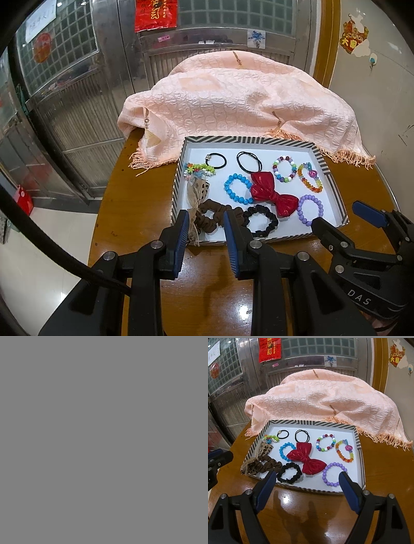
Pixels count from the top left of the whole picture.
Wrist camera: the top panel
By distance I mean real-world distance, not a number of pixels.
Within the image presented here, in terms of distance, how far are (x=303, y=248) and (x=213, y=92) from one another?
1.263ft

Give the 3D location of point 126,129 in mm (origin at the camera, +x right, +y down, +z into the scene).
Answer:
(-260, -142, 450)

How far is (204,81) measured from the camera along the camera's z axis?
1.200 feet

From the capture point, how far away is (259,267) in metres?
0.061

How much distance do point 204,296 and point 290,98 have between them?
0.481m

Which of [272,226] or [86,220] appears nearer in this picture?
[272,226]

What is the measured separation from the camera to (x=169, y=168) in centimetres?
35.3

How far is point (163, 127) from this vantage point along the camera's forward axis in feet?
1.177

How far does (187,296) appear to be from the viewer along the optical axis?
18.8 cm

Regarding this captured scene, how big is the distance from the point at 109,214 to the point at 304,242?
1.267 feet

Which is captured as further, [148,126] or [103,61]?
[103,61]

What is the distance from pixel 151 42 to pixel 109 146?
0.649m

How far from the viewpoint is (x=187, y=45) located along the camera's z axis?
46.4cm

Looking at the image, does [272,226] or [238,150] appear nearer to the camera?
[272,226]

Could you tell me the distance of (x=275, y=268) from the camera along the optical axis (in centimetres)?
5.8

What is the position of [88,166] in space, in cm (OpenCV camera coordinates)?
(-88.1, -5.3, 94.4)

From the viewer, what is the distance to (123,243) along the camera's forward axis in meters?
0.241
